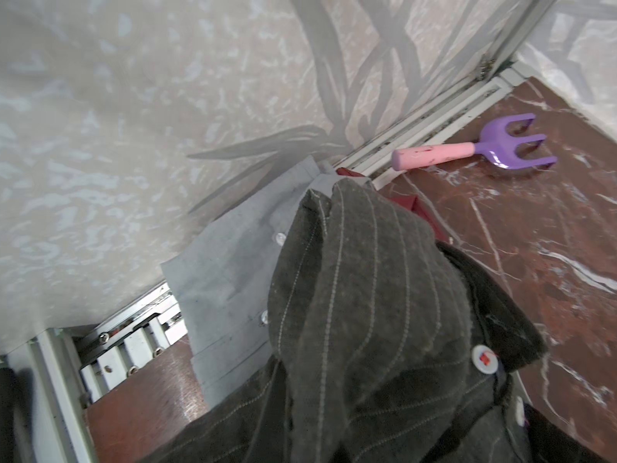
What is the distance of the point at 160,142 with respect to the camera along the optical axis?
18.7cm

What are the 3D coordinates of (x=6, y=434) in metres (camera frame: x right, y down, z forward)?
(-0.268, 0.168, 0.223)

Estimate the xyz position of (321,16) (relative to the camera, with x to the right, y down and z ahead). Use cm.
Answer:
(1.0, -15.0, 19.3)

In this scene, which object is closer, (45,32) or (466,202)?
(45,32)

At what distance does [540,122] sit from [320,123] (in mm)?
329

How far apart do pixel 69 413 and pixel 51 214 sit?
0.630 feet

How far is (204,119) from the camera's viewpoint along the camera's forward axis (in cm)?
19.6

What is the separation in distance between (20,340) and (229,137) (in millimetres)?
282

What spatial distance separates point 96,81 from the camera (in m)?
0.136

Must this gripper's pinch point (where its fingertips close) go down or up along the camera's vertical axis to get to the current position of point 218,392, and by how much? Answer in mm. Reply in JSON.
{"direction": "down", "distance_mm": 76}

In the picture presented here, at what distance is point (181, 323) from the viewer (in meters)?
0.282

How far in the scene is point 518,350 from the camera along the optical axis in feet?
0.440

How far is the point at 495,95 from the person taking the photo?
39.8 cm

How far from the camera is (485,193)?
337mm

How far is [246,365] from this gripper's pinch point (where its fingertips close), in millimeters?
147

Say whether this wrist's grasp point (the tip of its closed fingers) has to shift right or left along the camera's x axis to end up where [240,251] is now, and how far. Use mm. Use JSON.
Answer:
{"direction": "left", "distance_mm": 60}

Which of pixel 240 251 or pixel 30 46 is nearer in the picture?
pixel 30 46

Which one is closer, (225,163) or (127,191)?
(127,191)

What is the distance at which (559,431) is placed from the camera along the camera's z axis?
122mm

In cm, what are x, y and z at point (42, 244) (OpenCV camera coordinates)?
(-19.9, 0.9, 18.8)

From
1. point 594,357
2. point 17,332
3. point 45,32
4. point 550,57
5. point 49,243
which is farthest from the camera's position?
point 550,57

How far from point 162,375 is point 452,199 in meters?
0.377

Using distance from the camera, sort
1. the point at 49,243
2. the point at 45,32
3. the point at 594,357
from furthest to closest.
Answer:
the point at 594,357, the point at 49,243, the point at 45,32

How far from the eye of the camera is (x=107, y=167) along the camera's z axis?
176mm

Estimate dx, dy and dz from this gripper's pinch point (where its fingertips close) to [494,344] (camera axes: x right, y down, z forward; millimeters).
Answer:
(104, 6, 49)

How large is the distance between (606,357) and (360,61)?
38.4 cm

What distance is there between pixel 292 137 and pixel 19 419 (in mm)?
369
